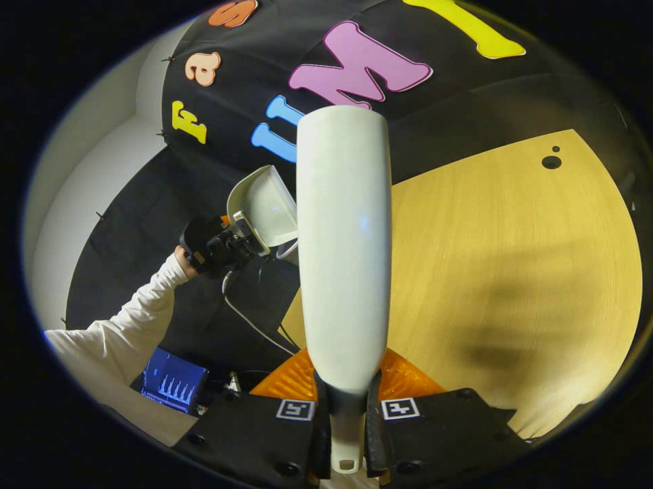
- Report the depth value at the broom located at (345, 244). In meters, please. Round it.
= 0.07
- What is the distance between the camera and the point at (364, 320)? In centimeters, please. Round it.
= 8
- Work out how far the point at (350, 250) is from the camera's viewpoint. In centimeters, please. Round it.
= 7
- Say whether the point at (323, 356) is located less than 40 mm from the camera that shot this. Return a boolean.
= false
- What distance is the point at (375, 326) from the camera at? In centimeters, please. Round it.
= 8
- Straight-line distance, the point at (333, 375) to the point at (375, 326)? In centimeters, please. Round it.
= 3
